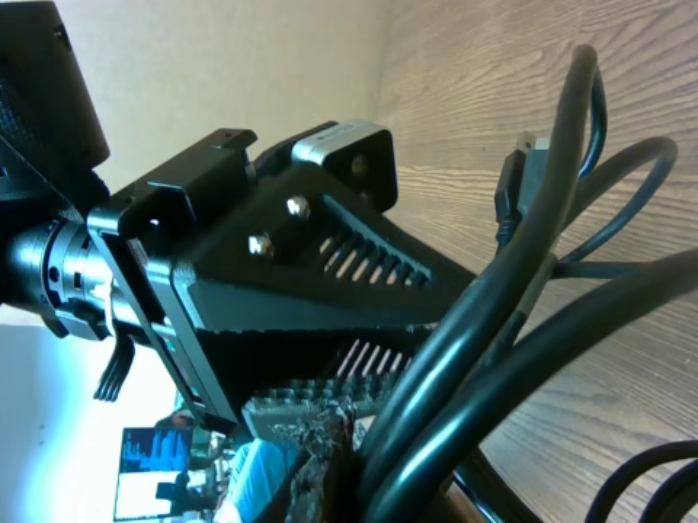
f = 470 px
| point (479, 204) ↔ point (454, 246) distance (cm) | 6.4 |
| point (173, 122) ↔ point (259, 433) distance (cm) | 79.6 |
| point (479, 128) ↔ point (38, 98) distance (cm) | 47.7 |
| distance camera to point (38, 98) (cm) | 16.2 |
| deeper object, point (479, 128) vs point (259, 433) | point (479, 128) |
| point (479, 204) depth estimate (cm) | 53.4 |
